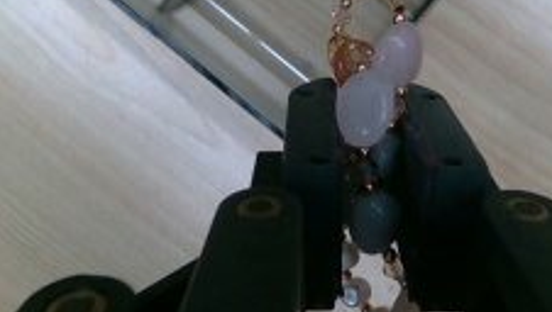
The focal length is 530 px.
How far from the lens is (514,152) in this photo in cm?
18.8

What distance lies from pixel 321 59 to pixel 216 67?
3.8 cm

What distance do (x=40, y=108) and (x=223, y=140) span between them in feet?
0.229

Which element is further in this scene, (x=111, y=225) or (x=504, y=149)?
(x=111, y=225)

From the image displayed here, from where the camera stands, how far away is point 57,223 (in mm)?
215

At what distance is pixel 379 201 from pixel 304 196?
0.71 inches

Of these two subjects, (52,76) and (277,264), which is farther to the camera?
(52,76)

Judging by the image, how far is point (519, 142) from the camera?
0.187 meters

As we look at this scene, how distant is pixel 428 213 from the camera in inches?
3.05

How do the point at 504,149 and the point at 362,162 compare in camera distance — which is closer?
the point at 362,162

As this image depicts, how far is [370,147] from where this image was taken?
92 mm

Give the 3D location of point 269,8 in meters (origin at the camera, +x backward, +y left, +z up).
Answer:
(-0.186, 0.002, 0.053)

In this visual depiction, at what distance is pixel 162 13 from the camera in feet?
0.627

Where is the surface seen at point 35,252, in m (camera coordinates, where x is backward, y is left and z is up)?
(-0.219, 0.093, -0.037)

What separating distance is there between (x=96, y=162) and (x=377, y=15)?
118mm

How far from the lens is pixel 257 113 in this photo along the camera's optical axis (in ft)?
0.642

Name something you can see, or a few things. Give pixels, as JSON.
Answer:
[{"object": "beaded bracelet", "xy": [370, 101]}]

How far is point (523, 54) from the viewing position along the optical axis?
0.179 m
